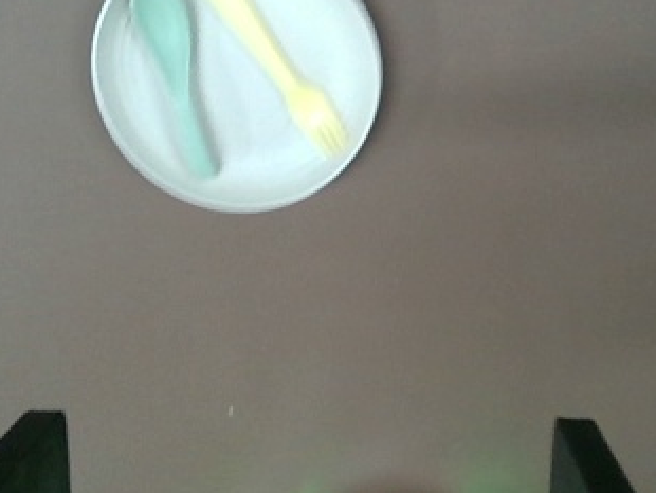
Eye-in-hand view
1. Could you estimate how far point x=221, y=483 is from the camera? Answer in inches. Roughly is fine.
29in, roughly.
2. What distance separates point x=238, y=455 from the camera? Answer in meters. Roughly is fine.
0.71m, roughly.
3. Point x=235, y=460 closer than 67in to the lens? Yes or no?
yes
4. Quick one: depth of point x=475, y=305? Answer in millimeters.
Looks like 639mm.
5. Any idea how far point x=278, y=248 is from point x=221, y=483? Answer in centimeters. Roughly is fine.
Around 23cm, point to point.
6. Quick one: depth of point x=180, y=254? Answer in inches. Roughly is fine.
That's 25in.
